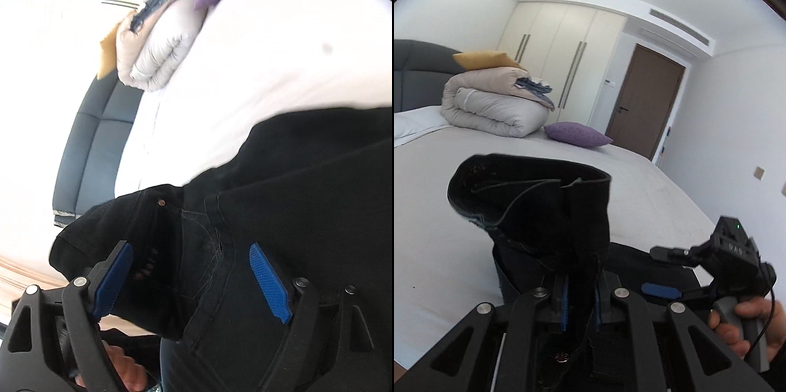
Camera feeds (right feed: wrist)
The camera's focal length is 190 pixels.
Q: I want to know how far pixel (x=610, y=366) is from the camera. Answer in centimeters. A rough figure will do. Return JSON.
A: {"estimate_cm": 14}
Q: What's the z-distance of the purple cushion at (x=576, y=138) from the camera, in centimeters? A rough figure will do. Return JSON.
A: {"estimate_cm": 115}
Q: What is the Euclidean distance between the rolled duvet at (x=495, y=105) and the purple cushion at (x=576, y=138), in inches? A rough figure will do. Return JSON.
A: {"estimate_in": 22}
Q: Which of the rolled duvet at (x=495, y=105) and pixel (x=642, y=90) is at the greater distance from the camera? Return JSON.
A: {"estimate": "pixel (x=642, y=90)"}
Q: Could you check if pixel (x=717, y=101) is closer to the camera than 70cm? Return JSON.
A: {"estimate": false}
